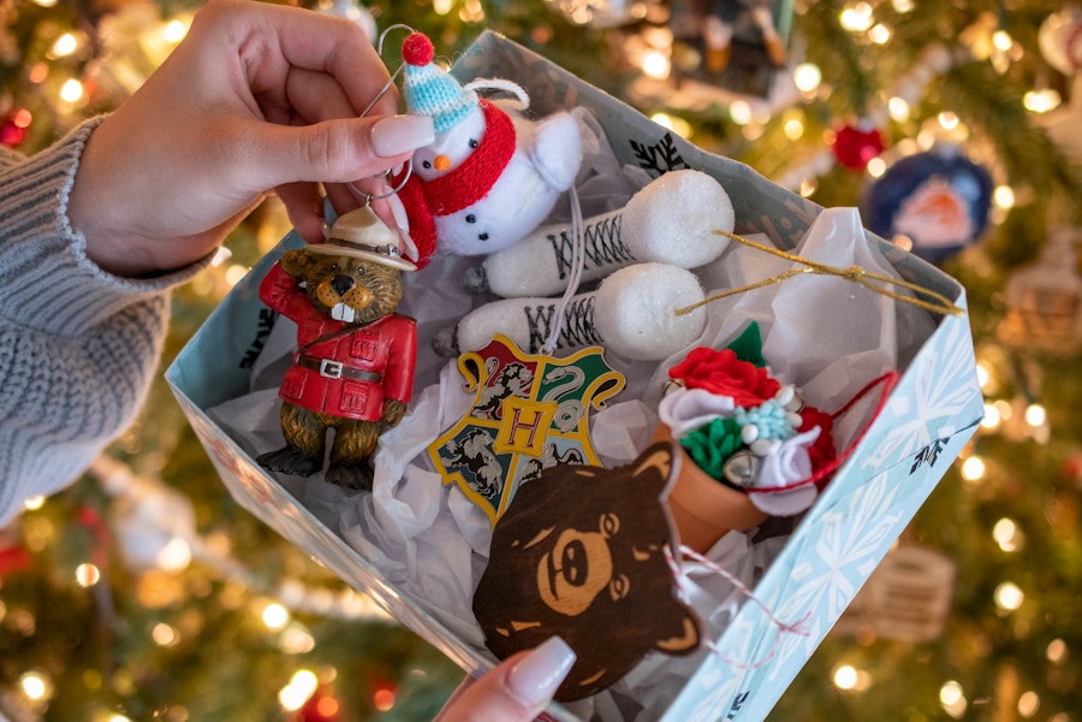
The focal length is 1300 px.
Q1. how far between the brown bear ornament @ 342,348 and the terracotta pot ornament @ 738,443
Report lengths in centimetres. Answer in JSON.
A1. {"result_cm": 14.3}

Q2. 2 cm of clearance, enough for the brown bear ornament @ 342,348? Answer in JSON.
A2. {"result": false}

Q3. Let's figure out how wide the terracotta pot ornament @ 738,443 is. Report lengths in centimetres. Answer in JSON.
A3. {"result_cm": 5.8}

